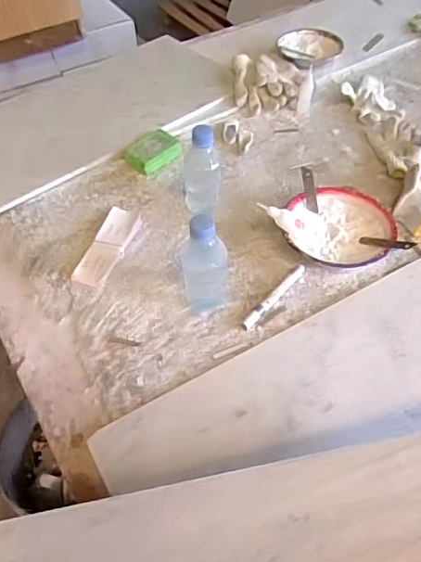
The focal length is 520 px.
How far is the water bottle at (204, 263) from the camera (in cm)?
71.6
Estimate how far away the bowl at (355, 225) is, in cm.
83.2
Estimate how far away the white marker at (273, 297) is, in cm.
77.3
